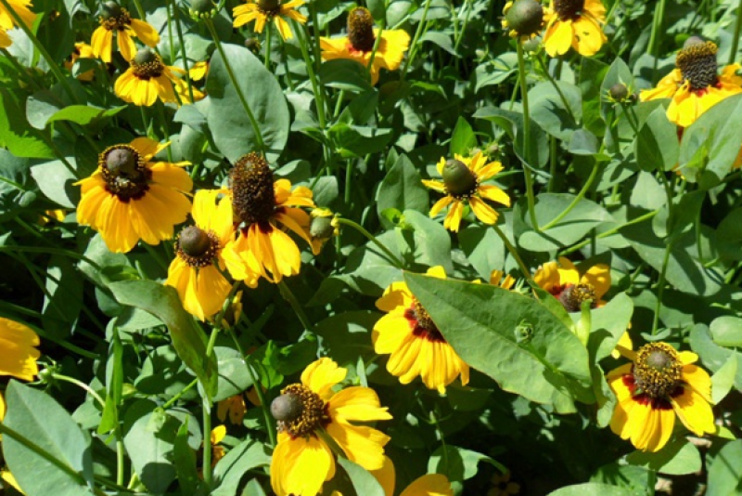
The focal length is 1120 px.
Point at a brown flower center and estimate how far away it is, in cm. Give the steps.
Location: (252, 189)
Opposite edges: (249, 153), (255, 223)
Size in the image = sqrt((255 - 249)**2 + (223 - 153)**2) = 70 px
Physical size ~ 2.9 cm
Depth = focal length * physical size / size in the image = 1120 * 2.9 / 70 = 46.4 cm
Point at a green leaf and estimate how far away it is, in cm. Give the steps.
Location: (503, 339)
Opposite edges: (404, 274), (594, 398)
Size in the image = sqrt((594 - 404)**2 + (398 - 274)**2) = 227 px
Physical size ~ 8.7 cm
Depth = focal length * physical size / size in the image = 1120 * 8.7 / 227 = 42.9 cm
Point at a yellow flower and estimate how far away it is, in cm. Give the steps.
Location: (265, 223)
Opposite edges: (262, 157), (268, 280)
Size in the image = sqrt((268 - 262)**2 + (280 - 157)**2) = 123 px
Physical size ~ 5.1 cm
Depth = focal length * physical size / size in the image = 1120 * 5.1 / 123 = 46.4 cm
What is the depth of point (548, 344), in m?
0.435
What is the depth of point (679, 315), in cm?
53.6
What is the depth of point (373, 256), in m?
0.516
